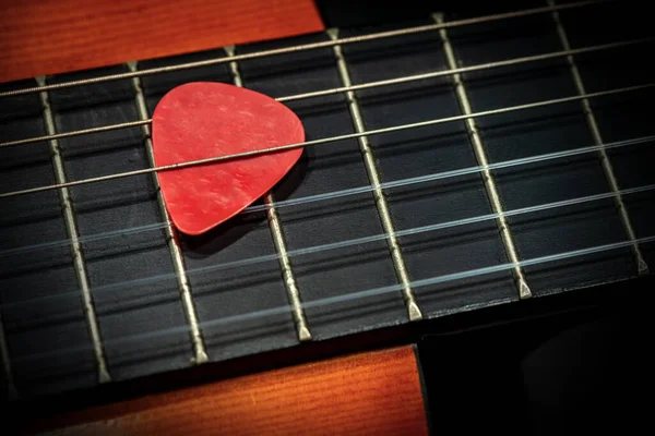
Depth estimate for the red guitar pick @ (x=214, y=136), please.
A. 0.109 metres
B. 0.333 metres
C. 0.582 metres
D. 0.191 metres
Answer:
D.
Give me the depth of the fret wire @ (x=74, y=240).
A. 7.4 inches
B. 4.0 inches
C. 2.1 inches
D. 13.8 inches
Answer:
A.
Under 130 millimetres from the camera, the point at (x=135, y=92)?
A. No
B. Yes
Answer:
A.
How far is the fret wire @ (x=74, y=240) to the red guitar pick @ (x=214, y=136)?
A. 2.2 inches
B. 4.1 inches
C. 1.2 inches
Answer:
C.
